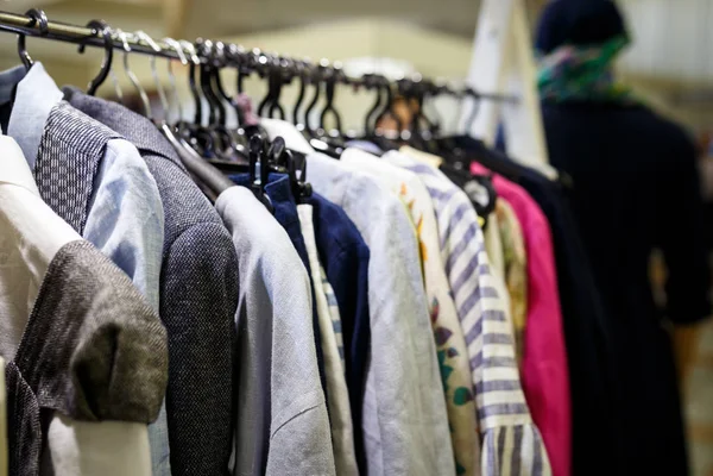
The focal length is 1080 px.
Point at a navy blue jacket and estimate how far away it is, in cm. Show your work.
Pixel: (348, 298)
Opposite edges: (334, 205), (365, 469)
Size in the image = √((365 - 334)² + (469 - 205)²) = 266 px
Physical size ≈ 42.7 cm
Depth = focal length × physical size / size in the image = 1080 × 42.7 / 266 = 173.4 cm
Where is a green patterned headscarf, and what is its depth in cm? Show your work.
Pixel: (582, 74)
Opposite edges: (538, 76), (630, 89)
Size in the image = √((630 - 538)² + (89 - 76)²) = 93 px
Physical size ≈ 24.7 cm
Depth = focal length × physical size / size in the image = 1080 × 24.7 / 93 = 286.8 cm
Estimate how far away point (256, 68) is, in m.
1.96
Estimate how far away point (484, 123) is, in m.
2.66
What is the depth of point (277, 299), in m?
1.56
